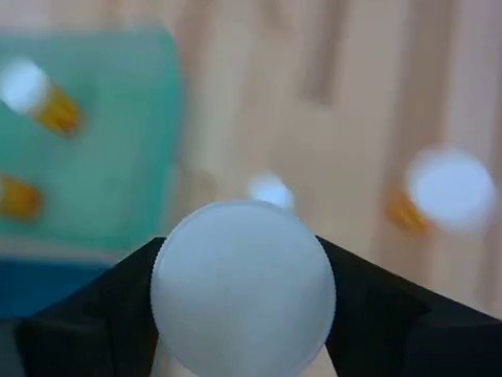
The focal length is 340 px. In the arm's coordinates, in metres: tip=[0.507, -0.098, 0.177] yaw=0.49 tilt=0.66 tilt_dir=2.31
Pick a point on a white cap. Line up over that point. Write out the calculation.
White cap: at (243, 288)
Spot straight below the gripper: (233, 251)
Offset right in the image ≈ 0.005 m
Offset up in the image ≈ -0.013 m
Image right, in the arm's axes = (cos(yaw), sin(yaw)) = (cos(0.49), sin(0.49)) = (0.882, 0.471)
Image up, in the arm's axes = (-sin(yaw), cos(yaw)) = (-0.471, 0.882)
Move = offset right × image right + offset up × image up = 0.005 × (0.882, 0.471) + (-0.013) × (-0.471, 0.882) = (0.011, -0.009) m
Goal = tip + move = (0.507, -0.098) + (0.011, -0.009) = (0.518, -0.107) m
Distance to move = √(0.011² + (-0.009)²) = 0.014 m
Lined up to begin with (within 0.02 m)? 0.014 < 0.02, so yes
